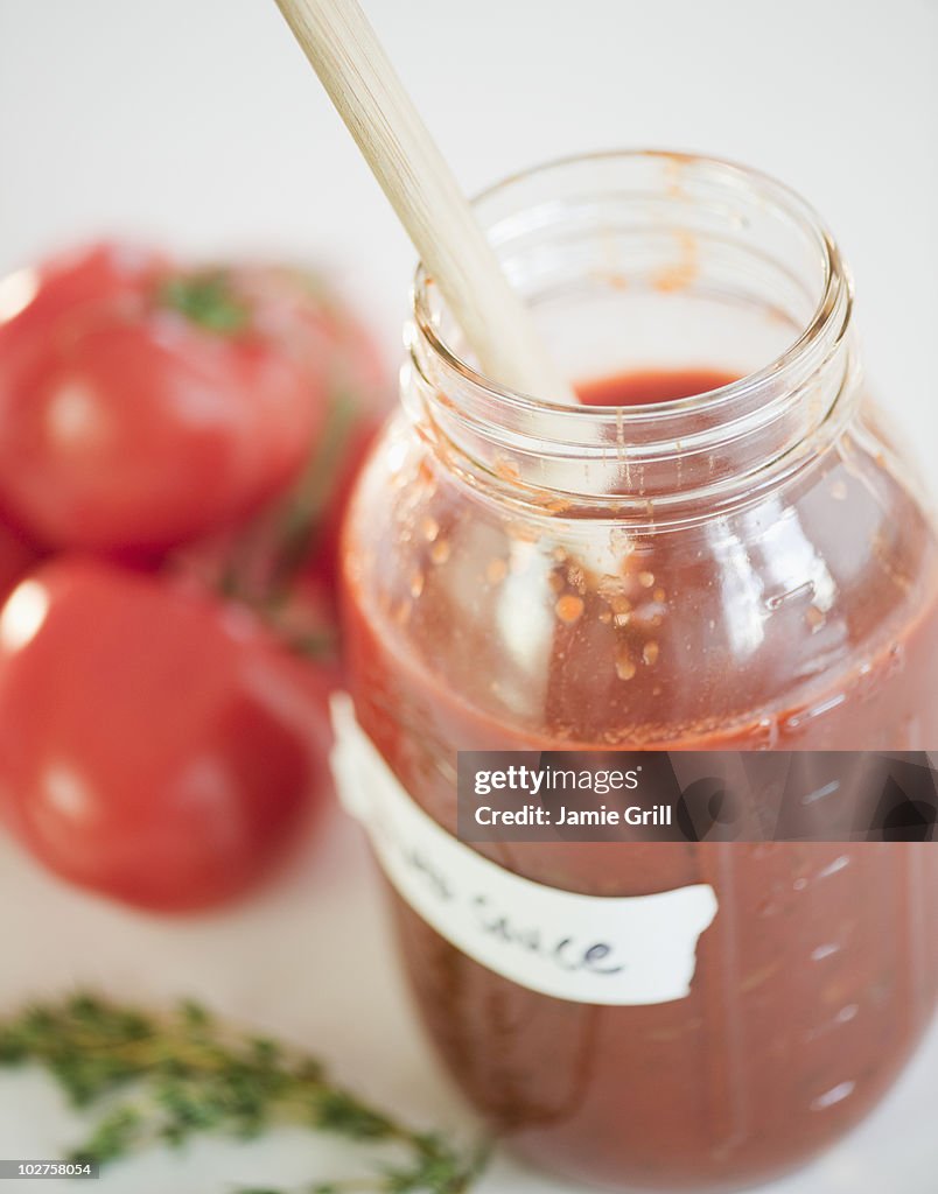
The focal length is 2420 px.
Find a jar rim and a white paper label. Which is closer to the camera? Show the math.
Jar rim: pixel (695, 402), depth ≈ 34.4 cm
White paper label: pixel (519, 904), depth ≈ 38.3 cm
Compare the depths: 34.4 < 38.3
Closer to the camera: jar rim
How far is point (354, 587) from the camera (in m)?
0.39
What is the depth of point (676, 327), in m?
0.42
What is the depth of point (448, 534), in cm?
37.5
